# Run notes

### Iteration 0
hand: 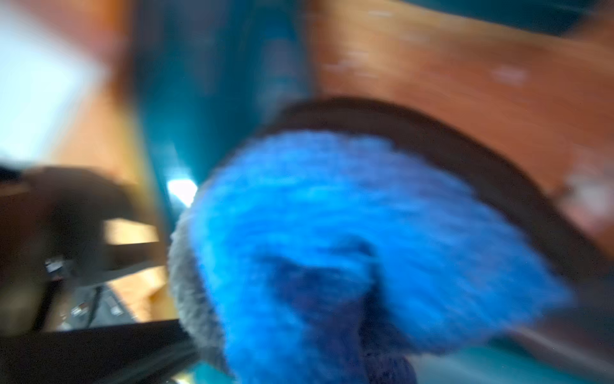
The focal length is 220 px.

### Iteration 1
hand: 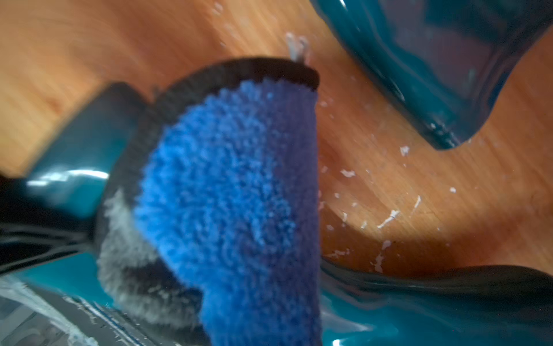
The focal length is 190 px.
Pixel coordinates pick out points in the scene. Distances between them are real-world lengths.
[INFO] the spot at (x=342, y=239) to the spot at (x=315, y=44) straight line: 15.4 cm
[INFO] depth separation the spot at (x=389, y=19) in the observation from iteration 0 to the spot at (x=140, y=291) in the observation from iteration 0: 10.6 cm
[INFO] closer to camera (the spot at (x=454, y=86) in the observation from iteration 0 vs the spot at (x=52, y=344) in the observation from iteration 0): the spot at (x=52, y=344) in the observation from iteration 0
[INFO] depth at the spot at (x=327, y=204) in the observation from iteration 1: 17.3 cm
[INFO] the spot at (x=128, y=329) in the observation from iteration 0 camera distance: 7.4 cm
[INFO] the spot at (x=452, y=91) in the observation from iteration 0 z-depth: 10.6 cm
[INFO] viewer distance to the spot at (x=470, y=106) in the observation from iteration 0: 10.4 cm
